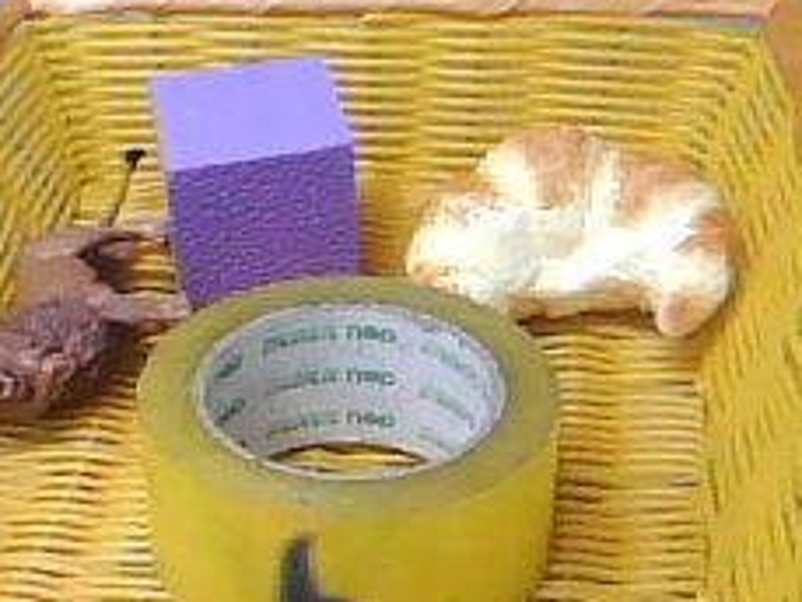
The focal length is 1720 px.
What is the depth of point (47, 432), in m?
0.53
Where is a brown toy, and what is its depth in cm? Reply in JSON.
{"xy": [43, 355], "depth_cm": 51.1}
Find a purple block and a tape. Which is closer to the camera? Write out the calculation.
Purple block: pixel (253, 138), depth ≈ 53.7 cm
Tape: pixel (425, 519), depth ≈ 40.8 cm
Compare the depths: 40.8 < 53.7
Closer: tape
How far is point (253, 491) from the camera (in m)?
0.42
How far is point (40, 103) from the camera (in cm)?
61.6
